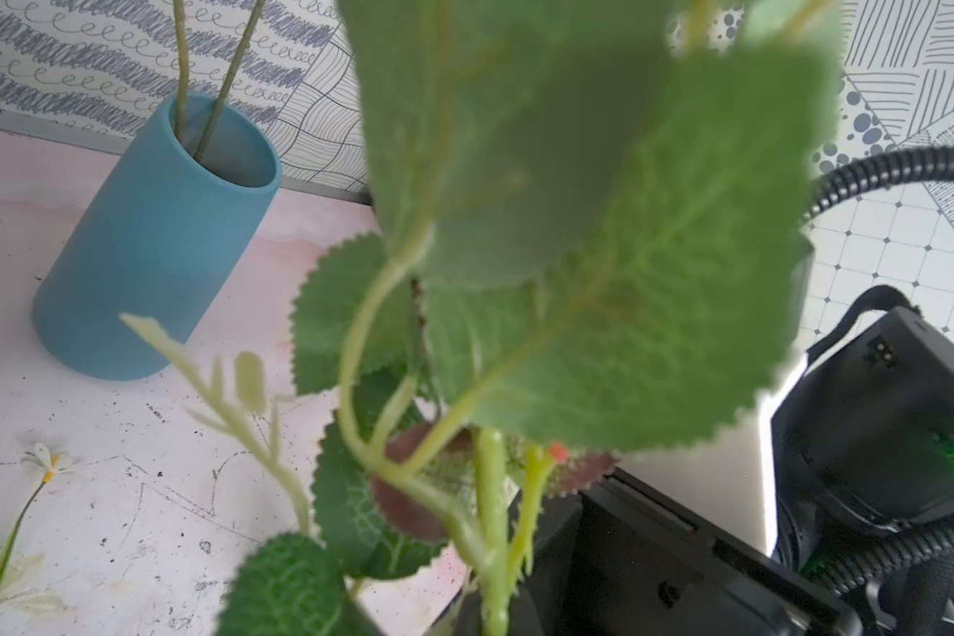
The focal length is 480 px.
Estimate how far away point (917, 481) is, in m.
0.158
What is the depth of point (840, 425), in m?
0.169
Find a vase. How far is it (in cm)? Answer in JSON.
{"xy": [164, 231], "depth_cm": 28.5}
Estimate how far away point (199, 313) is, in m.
0.356
